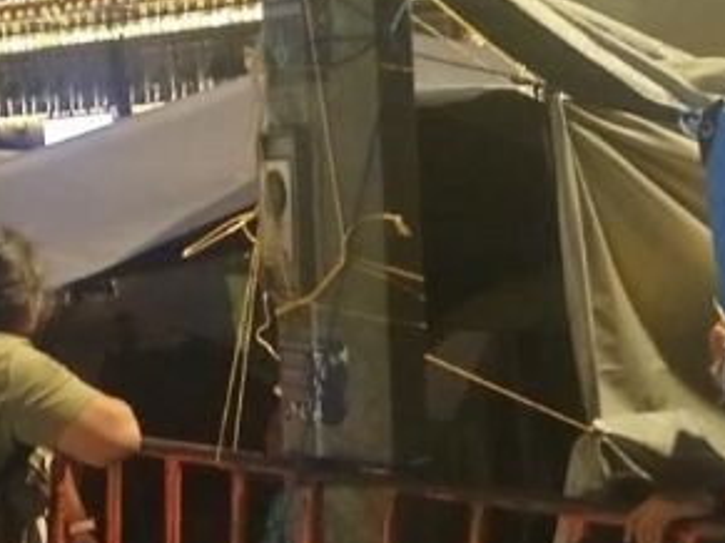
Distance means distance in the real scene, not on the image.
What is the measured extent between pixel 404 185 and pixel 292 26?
1.38ft

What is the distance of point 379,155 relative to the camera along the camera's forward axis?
313 cm

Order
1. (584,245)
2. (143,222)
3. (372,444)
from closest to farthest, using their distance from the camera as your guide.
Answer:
(372,444), (584,245), (143,222)

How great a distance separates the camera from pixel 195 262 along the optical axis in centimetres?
706

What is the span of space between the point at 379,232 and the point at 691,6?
858 mm

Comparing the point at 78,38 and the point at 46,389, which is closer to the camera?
the point at 46,389

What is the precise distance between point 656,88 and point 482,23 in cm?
56

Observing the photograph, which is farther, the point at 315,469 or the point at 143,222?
the point at 143,222

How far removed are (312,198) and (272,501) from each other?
201 cm

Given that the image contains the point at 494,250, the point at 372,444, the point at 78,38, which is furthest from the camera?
the point at 78,38

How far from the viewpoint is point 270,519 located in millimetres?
4605

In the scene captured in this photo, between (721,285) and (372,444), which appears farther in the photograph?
(372,444)

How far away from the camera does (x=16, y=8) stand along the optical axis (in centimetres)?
1775

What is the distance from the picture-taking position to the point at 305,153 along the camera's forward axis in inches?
125

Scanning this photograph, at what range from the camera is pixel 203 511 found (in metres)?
5.85

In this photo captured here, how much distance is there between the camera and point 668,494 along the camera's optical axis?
2782mm

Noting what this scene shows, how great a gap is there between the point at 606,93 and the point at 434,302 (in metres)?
2.60

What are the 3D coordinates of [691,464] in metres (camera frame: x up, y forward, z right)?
(-0.40, 3.04, 0.69)

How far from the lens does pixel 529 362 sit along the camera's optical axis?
5.29 metres

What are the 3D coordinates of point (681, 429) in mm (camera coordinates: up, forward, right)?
(-346, 3176, 695)

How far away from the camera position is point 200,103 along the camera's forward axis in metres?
5.61

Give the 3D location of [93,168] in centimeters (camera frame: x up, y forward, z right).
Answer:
(36, 523, -95)

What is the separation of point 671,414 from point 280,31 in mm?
1212
